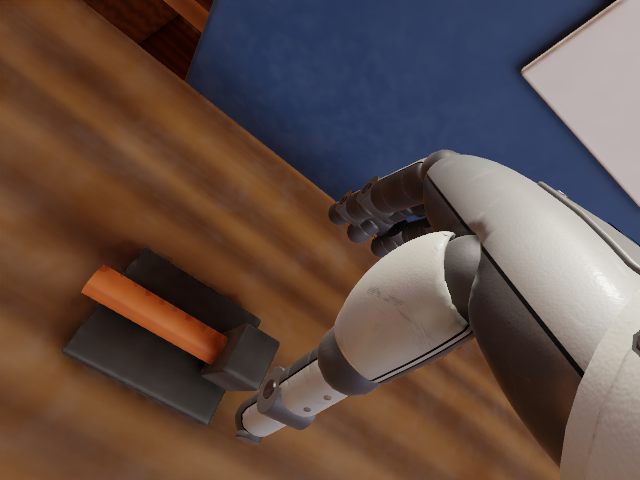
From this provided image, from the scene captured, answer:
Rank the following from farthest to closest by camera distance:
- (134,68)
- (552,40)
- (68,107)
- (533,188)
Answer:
(552,40)
(134,68)
(68,107)
(533,188)

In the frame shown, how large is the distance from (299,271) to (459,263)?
0.877 feet

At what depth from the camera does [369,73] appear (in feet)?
1.44

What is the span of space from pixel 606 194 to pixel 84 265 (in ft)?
1.78

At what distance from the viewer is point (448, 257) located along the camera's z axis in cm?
7.6

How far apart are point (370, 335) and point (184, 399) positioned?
0.667 ft

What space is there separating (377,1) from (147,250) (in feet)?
1.08

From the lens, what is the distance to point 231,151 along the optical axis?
1.115ft

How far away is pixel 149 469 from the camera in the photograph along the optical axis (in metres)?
0.23

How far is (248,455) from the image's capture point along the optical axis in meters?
0.26

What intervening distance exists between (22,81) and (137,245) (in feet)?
0.46

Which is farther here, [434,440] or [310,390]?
[434,440]

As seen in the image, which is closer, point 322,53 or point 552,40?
point 552,40

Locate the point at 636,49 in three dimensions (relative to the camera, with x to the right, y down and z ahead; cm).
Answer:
(27.4, -16.5, 32.3)

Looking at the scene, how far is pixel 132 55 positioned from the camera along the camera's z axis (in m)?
0.32

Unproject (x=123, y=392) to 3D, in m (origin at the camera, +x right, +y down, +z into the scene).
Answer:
(-0.124, 0.097, 0.236)

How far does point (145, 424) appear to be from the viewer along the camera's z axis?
0.776ft

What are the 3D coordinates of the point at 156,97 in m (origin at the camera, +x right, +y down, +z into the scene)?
(-0.139, -0.121, 0.318)

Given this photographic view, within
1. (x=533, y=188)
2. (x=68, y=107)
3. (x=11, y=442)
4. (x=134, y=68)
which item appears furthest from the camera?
(x=134, y=68)

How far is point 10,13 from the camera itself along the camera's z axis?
0.28 meters

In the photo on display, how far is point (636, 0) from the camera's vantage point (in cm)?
29.9

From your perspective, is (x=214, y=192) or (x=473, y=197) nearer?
(x=473, y=197)

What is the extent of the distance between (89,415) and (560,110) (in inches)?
18.89
